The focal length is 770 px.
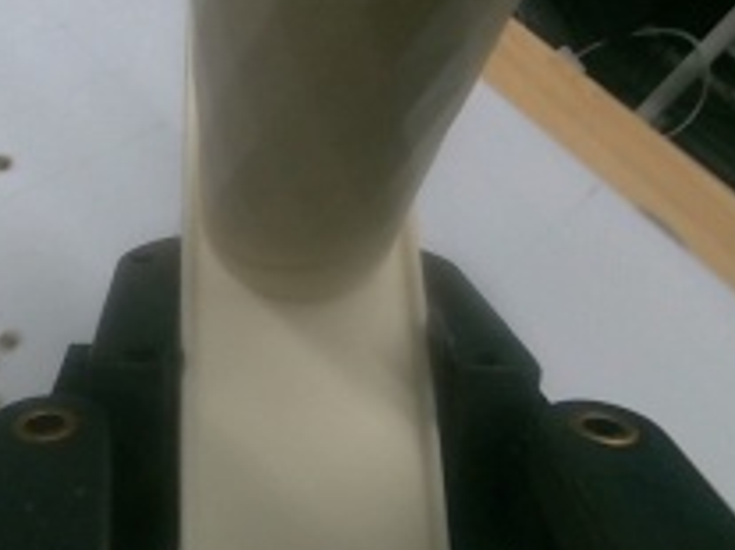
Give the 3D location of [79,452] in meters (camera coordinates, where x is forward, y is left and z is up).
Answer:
(0.065, 0.025, -0.016)

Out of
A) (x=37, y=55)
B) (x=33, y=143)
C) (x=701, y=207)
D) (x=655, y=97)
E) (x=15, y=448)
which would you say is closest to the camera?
(x=15, y=448)

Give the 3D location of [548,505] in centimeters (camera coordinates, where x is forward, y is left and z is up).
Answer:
(7.2, -1.5, -2.0)

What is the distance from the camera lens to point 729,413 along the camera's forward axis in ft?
0.99

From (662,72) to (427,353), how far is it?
1.72 m

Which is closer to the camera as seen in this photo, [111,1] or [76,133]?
[76,133]

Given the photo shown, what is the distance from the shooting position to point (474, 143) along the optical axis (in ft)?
1.11

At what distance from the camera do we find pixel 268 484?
7.9 centimetres

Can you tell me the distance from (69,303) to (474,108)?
0.678ft

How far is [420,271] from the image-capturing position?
0.317 ft

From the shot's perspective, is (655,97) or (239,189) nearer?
(239,189)

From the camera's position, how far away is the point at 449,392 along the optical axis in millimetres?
85

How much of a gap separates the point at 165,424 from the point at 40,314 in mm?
152

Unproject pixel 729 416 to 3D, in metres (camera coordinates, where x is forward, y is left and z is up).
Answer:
(0.302, -0.126, -0.051)

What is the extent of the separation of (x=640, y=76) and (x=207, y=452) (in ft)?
5.77

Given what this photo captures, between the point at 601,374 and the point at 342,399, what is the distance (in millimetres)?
221

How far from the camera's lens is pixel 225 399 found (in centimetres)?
8.4

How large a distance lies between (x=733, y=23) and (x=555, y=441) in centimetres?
163.4

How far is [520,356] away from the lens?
0.09 m

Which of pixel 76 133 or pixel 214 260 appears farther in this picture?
pixel 76 133

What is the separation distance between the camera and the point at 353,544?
7.8cm

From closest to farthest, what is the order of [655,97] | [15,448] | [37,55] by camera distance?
[15,448] → [37,55] → [655,97]

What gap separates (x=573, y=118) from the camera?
407 mm
